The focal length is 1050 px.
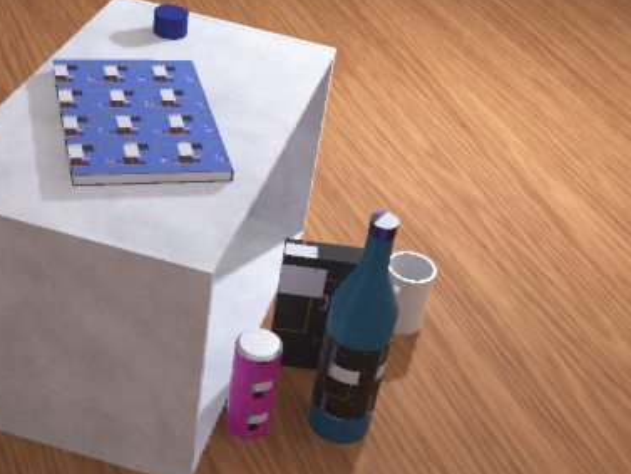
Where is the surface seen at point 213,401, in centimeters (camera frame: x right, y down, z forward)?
(-12.2, 19.6, 125.0)

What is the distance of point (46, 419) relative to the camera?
1149mm

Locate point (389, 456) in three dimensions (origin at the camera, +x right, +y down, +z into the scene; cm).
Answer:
(8.7, 25.9, 123.3)

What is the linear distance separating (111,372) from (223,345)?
0.265m

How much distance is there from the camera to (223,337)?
1343mm

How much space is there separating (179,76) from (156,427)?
0.412m

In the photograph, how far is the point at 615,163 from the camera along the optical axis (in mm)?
1876

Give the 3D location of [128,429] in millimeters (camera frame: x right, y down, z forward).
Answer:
(-202, 207, 1126)

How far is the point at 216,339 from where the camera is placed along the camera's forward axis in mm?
1339

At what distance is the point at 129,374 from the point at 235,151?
267 mm

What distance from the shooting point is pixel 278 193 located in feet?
5.016

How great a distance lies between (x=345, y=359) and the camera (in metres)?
1.160

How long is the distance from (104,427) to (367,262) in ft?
1.104

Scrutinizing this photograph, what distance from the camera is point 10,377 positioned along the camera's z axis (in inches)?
44.28

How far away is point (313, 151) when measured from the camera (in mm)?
1475

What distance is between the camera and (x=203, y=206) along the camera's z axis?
1061 millimetres
